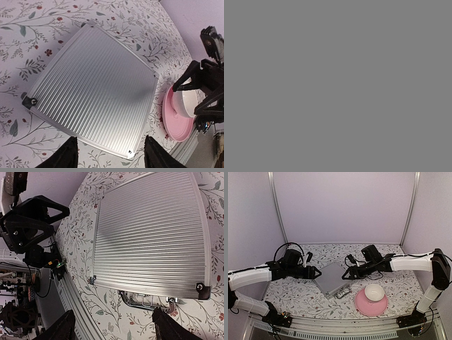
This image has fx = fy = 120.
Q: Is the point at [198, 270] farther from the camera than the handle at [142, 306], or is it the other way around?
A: The handle at [142, 306].
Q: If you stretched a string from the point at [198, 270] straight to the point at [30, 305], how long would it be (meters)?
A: 3.156 m.
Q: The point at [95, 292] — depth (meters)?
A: 0.304 m.
